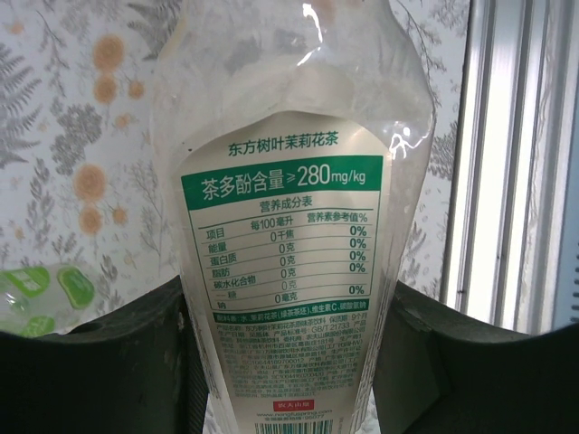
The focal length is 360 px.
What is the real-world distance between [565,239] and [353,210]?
31.7 cm

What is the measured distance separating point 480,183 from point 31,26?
20.60 inches

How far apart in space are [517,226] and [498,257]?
31 millimetres

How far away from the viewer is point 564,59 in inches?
12.00

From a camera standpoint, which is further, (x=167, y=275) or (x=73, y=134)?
(x=73, y=134)

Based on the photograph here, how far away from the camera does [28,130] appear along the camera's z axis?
0.413 meters

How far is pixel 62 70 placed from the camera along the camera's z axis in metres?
0.405

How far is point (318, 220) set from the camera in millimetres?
82

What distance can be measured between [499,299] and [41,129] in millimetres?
518

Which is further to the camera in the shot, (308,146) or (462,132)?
(462,132)

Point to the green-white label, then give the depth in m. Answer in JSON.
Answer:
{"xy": [285, 226], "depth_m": 0.081}

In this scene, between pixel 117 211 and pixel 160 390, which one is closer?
pixel 160 390

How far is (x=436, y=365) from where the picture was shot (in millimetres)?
66

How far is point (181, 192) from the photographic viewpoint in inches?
3.18

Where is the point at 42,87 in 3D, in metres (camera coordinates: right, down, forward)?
(-0.284, -0.153, 0.410)

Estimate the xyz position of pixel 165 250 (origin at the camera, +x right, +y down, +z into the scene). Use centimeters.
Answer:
(-12.9, 3.4, 37.7)

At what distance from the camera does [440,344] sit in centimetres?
6.5

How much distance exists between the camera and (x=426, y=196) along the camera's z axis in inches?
12.84
